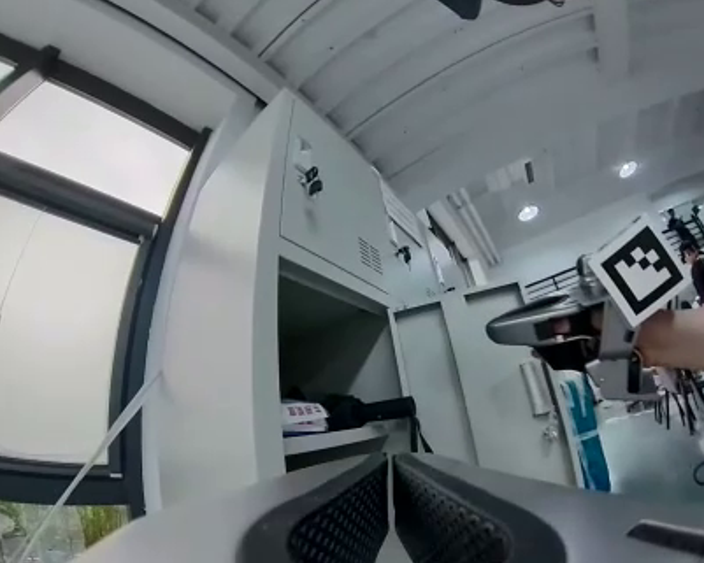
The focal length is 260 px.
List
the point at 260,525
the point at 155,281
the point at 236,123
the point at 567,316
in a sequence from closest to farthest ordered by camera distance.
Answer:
the point at 260,525
the point at 567,316
the point at 155,281
the point at 236,123

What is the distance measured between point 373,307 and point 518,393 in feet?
0.957

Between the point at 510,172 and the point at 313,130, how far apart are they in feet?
16.665

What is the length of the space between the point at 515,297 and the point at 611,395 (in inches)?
10.76

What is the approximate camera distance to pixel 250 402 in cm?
21.8

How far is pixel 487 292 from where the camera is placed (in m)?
0.442

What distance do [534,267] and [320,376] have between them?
6448 millimetres

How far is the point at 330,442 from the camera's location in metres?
0.309

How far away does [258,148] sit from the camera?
1.535ft

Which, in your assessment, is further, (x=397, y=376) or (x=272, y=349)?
(x=397, y=376)

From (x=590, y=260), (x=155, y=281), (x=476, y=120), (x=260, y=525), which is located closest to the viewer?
(x=260, y=525)

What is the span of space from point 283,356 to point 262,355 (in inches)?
18.40

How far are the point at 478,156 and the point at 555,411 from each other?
1.926 metres

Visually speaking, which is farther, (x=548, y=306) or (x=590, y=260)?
(x=548, y=306)

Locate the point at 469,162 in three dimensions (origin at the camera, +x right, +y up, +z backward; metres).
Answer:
(0.832, 0.903, -1.789)

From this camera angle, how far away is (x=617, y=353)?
0.147 metres

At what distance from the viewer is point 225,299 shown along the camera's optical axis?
32.5 centimetres

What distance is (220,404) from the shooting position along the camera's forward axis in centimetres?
25.9

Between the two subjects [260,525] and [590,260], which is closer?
[260,525]

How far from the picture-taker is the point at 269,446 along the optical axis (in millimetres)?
205

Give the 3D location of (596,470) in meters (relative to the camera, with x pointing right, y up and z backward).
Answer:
(1.617, -1.215, -1.034)

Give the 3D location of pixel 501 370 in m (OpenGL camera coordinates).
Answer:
(0.244, -0.142, -0.373)

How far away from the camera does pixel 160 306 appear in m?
0.697
